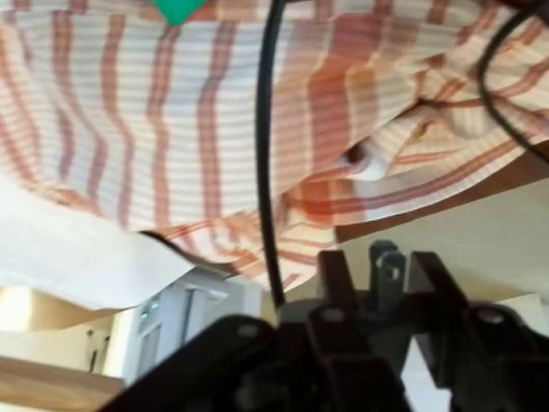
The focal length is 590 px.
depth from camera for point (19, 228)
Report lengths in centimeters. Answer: I'd estimate 49.7 cm.
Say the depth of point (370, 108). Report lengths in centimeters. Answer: Point (370, 108) sits about 31.1 cm away.
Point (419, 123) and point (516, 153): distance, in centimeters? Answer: About 7.5 cm apart.
